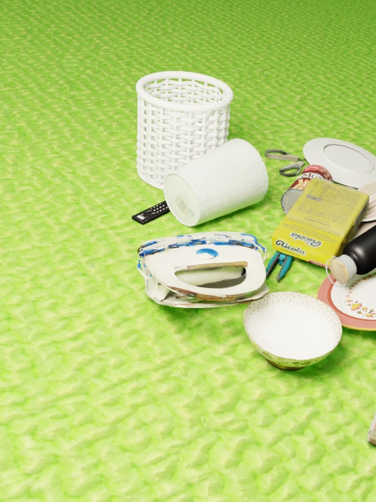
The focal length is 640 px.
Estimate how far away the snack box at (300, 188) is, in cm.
128.8
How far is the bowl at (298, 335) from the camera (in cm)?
92.6
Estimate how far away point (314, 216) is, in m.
1.131
